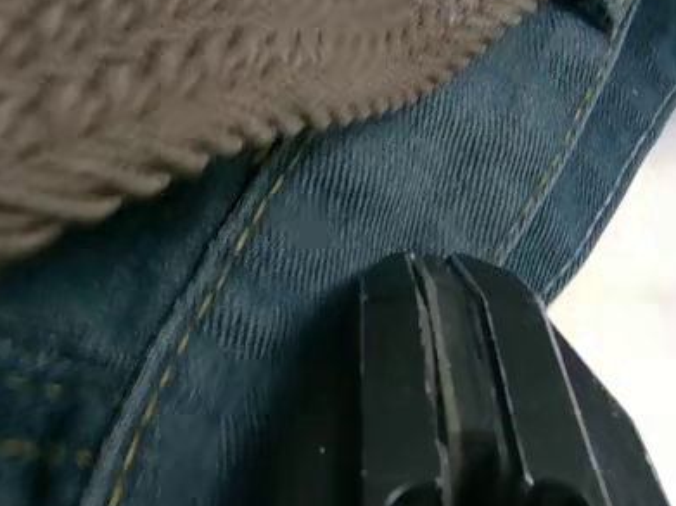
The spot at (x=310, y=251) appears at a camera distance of 3.5in.
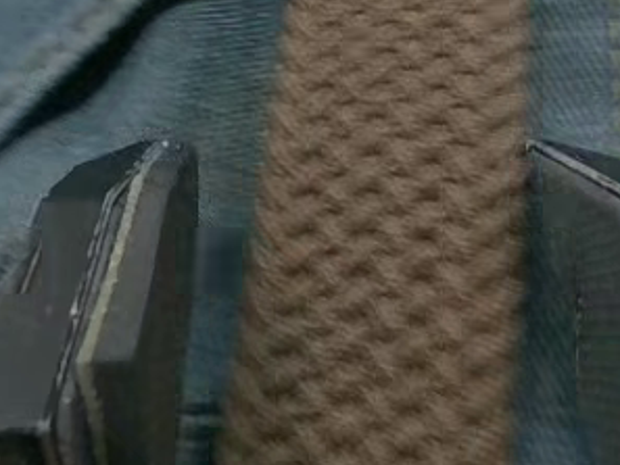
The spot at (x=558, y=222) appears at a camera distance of 3.4in.
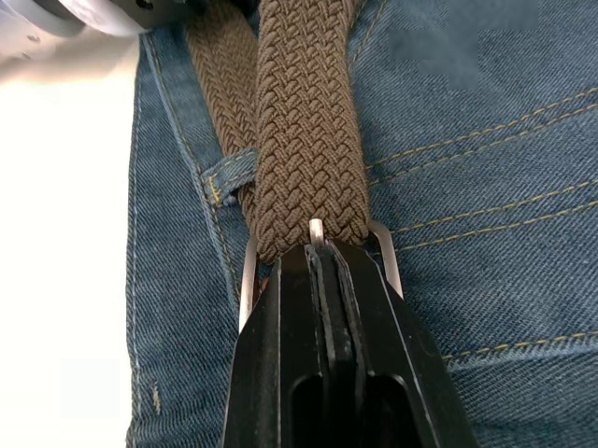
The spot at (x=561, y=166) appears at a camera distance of 4.2in.
